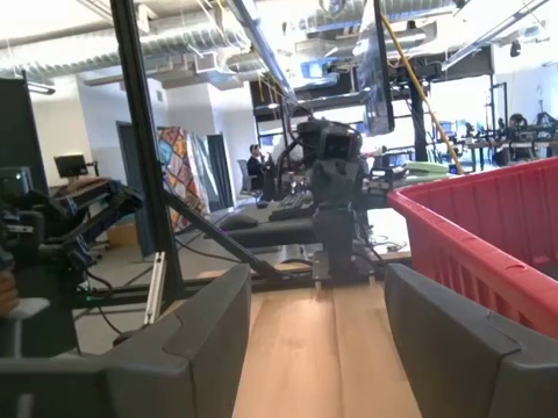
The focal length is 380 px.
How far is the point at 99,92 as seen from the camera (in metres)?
5.382

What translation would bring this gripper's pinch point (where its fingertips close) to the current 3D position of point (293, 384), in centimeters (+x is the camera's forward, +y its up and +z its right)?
(33.8, -19.1, 0.5)

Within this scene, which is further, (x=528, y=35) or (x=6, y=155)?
(x=528, y=35)

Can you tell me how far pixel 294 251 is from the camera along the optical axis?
1.034 metres

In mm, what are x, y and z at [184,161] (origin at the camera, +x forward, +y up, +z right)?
(5507, 680, -1364)

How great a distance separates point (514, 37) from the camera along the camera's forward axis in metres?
5.444

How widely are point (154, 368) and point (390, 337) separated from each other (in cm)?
53.2

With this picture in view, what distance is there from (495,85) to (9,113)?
5.921 metres

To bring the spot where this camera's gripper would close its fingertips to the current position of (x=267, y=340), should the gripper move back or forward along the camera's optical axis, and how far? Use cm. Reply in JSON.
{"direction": "forward", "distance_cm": 45.7}

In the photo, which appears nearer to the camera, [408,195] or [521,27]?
[408,195]

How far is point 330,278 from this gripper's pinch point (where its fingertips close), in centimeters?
65.3

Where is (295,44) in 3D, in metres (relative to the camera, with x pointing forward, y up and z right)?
(5.904, 2.571, 0.271)

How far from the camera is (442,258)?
0.335 meters

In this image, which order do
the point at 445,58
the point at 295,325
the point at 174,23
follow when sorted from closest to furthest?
1. the point at 295,325
2. the point at 174,23
3. the point at 445,58

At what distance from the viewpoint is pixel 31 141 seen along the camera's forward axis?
2294mm

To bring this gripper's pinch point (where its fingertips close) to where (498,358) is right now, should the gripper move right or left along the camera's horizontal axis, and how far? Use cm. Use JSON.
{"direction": "right", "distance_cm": 2.2}

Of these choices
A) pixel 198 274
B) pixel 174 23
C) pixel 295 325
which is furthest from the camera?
pixel 174 23

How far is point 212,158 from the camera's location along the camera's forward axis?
6.048 metres

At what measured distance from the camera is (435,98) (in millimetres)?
5763

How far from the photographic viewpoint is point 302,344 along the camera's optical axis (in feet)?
1.769

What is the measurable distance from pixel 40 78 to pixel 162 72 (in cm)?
170.8

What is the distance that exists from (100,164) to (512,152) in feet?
18.375

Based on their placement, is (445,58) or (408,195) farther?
(445,58)

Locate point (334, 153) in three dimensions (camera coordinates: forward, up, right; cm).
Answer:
(60.6, 8.8, 8.9)

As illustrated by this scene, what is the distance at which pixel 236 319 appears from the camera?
8.5 centimetres

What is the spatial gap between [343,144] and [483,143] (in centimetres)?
532.7

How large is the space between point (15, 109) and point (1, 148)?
259 mm
